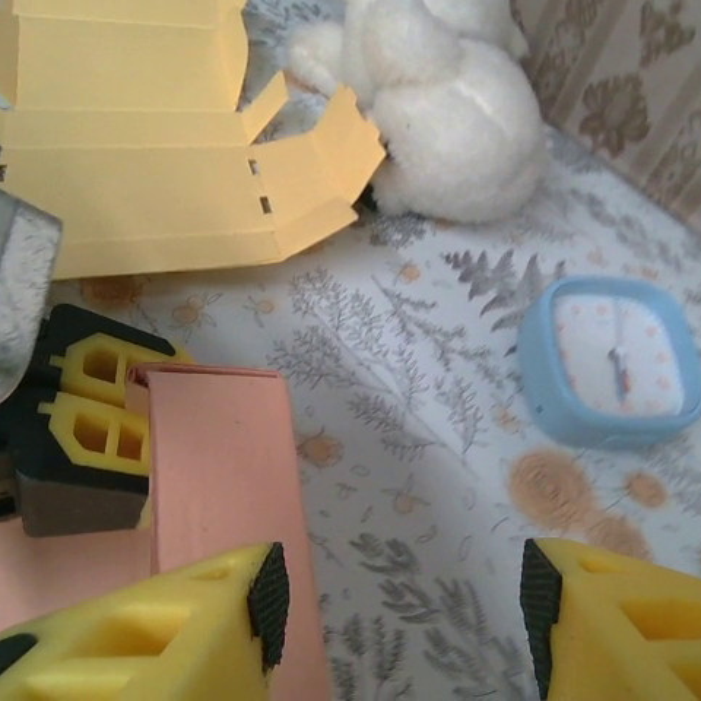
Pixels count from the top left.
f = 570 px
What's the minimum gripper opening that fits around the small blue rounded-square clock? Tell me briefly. Something like 0.098 m.
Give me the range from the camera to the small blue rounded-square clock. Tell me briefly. Roughly 0.302 m.
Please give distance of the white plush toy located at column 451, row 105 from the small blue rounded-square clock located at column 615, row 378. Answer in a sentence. It comes to 0.172 m.
